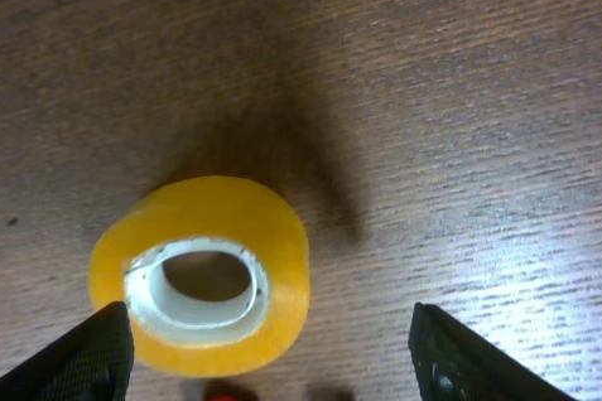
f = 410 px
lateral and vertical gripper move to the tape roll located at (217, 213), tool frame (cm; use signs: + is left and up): +1.3, +2.1
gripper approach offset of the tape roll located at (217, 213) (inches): 0.6
